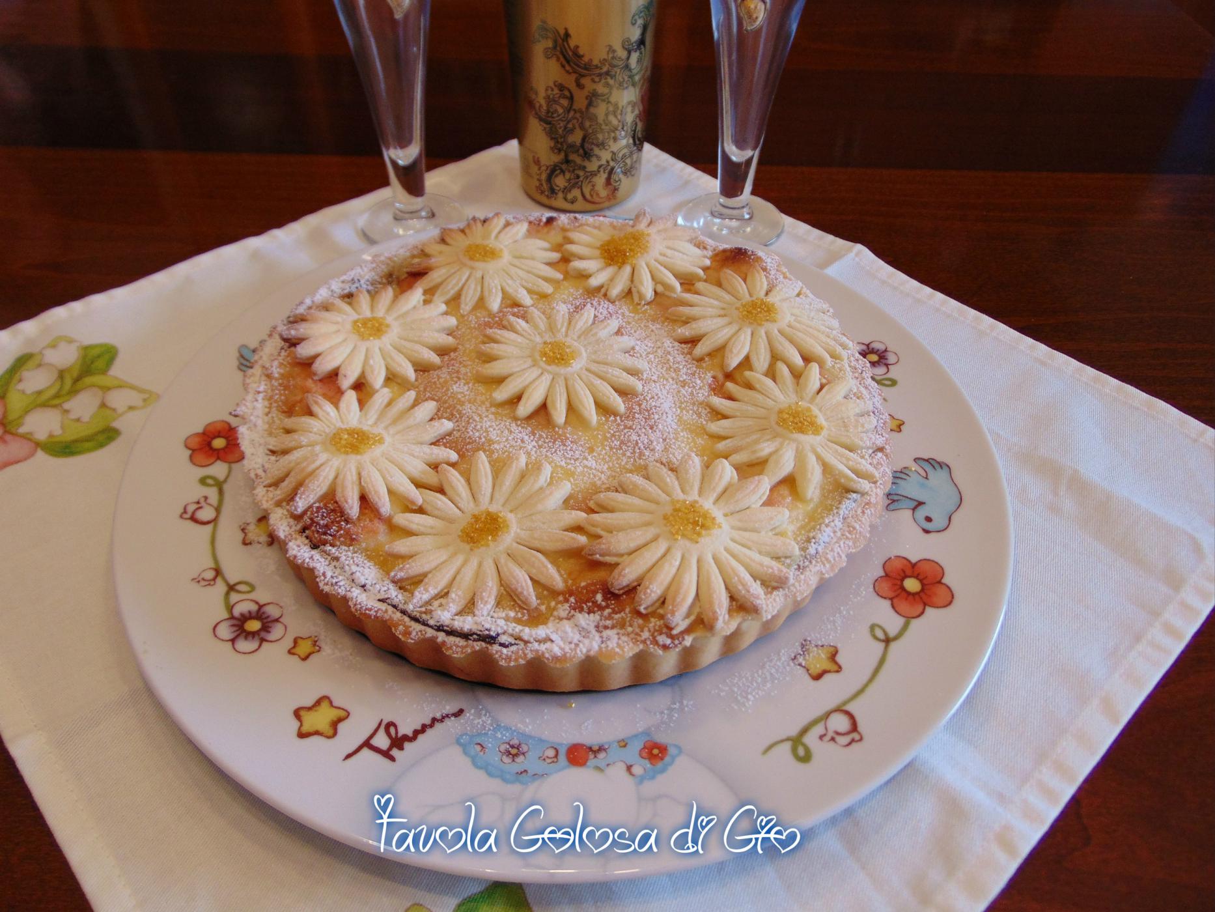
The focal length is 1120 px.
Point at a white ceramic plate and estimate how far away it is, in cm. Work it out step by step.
Position in the image: (558, 736)
Edge pixels: (139, 656), (989, 645)
Span in pixels = sqrt((989 - 139)^2 + (656 - 645)^2) = 850 px
Real span ≈ 29.3 cm
Distance from the camera = focal length * real span / span in pixels = 1120 * 29.3 / 850 = 38.6 cm
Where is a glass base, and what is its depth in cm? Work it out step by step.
Position in the image: (734, 227)
Edge pixels: (680, 214), (784, 228)
Span in pixels = sqrt((784 - 680)^2 + (228 - 214)^2) = 105 px
Real span ≈ 5.9 cm
Distance from the camera = focal length * real span / span in pixels = 1120 * 5.9 / 105 = 62.9 cm
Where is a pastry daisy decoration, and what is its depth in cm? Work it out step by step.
Position in the image: (690, 541)
Edge pixels: (583, 524), (795, 556)
Span in pixels = sqrt((795 - 583)^2 + (556 - 524)^2) = 214 px
Real span ≈ 7.5 cm
Distance from the camera = focal length * real span / span in pixels = 1120 * 7.5 / 214 = 39.3 cm
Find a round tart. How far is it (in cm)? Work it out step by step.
Position in the image: (566, 450)
Edge pixels: (241, 440), (887, 450)
Span in pixels = sqrt((887 - 241)^2 + (450 - 440)^2) = 646 px
Real span ≈ 24.7 cm
Distance from the camera = focal length * real span / span in pixels = 1120 * 24.7 / 646 = 42.8 cm
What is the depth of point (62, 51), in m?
0.773
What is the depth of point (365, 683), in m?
0.386
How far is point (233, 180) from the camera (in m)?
0.661
